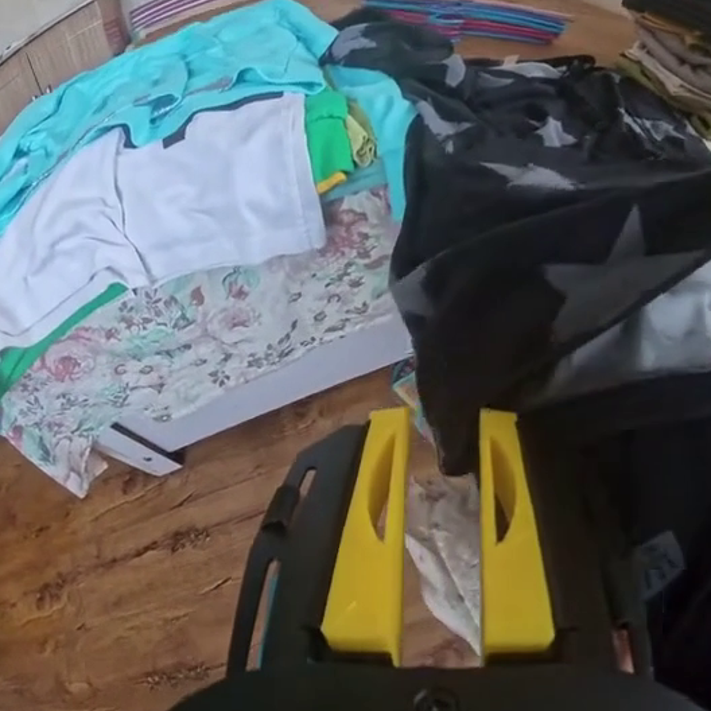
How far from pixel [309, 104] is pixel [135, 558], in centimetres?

The distance is about 99.8 cm.

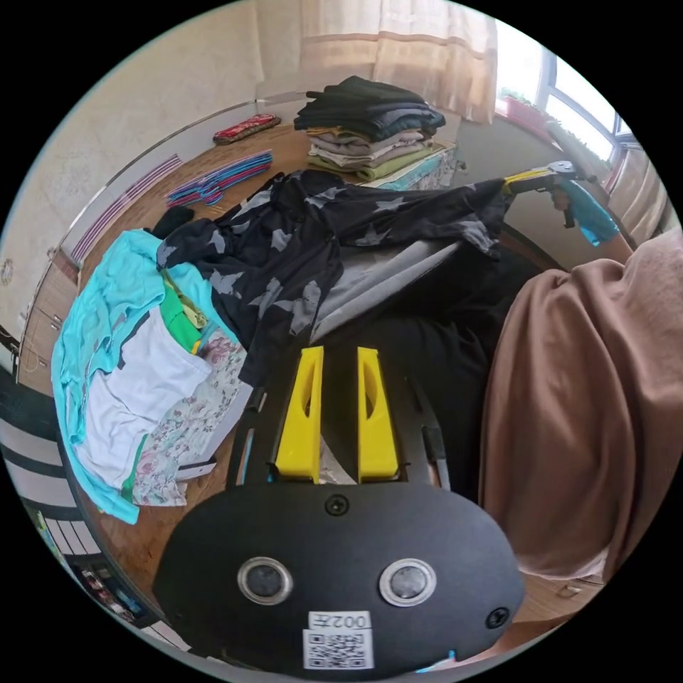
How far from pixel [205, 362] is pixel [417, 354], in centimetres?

The distance is about 38.0 cm.

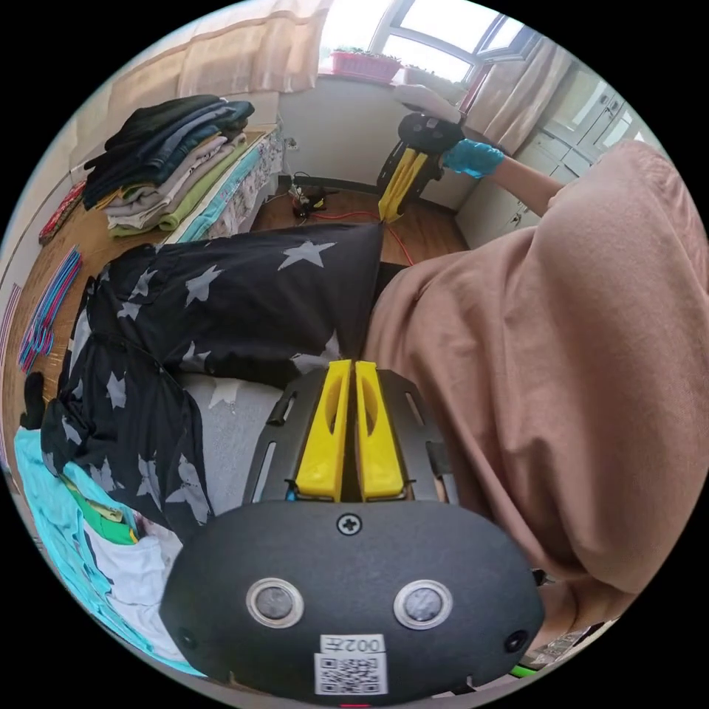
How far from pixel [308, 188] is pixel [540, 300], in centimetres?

The distance is about 182.0 cm.

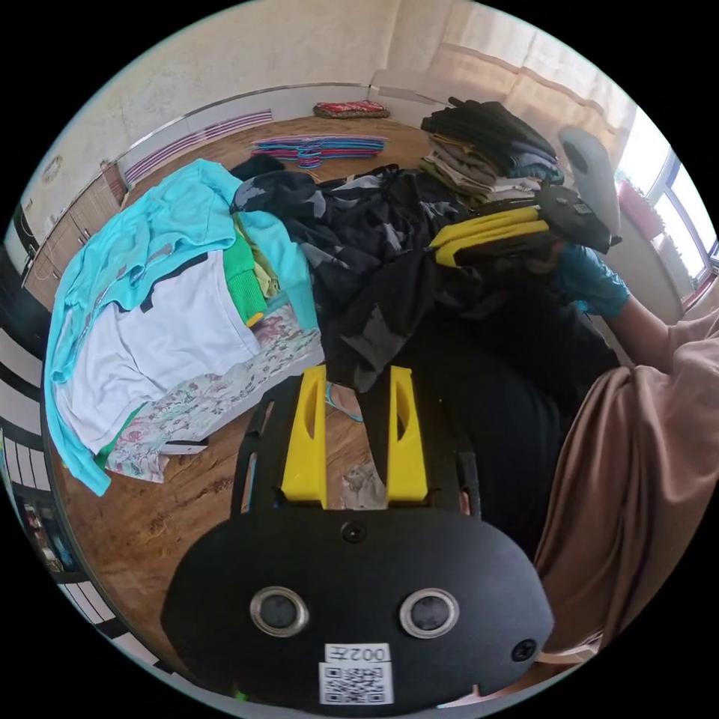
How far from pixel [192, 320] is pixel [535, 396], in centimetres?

The distance is about 44.7 cm.

